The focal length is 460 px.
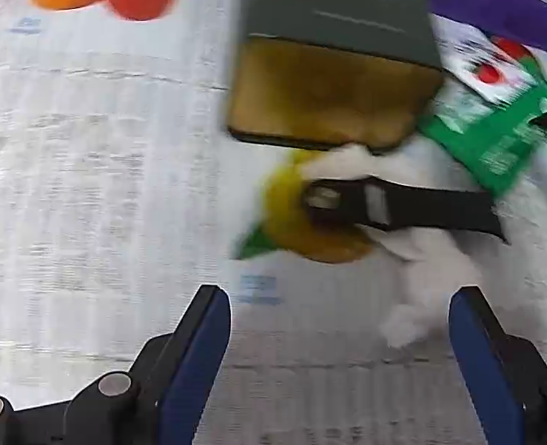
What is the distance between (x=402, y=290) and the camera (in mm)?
176

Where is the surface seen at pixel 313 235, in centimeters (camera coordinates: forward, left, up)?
(17.9, -1.6, -0.5)

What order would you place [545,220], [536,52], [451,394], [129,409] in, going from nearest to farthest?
[129,409]
[451,394]
[545,220]
[536,52]

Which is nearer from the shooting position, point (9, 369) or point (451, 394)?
point (9, 369)

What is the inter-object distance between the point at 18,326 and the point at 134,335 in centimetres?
4.4

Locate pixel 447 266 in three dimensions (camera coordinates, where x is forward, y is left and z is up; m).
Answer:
(0.181, -0.072, -0.020)

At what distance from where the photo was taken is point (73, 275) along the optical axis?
6.02 inches

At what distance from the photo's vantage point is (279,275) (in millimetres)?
169

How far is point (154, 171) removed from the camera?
17.6cm

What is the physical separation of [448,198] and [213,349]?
5.32 inches

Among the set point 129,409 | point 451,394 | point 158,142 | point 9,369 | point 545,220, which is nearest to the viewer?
point 129,409

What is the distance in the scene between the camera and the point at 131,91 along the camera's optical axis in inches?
7.42

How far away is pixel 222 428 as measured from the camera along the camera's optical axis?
143mm

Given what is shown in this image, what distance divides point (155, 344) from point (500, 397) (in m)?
0.07

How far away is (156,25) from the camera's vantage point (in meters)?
0.21

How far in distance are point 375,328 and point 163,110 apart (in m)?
0.12

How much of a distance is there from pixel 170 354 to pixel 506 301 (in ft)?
0.51

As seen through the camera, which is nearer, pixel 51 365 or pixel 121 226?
pixel 51 365

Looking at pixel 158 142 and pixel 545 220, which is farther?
pixel 545 220

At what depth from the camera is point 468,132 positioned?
21.5 centimetres

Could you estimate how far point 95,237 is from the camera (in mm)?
160

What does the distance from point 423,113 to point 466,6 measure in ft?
0.44

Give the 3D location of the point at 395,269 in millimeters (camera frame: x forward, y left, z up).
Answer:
(180, -49, -19)
